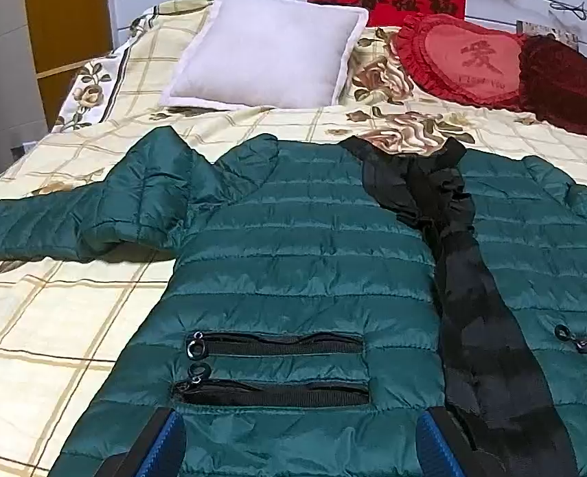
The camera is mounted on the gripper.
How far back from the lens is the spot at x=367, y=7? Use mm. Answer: 1160 mm
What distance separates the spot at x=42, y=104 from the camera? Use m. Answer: 1.332 m
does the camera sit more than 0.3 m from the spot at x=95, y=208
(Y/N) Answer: Y
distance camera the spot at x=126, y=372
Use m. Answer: 0.235 m
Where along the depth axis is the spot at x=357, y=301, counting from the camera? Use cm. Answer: 28.3 cm
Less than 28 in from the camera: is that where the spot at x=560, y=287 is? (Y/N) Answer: Y
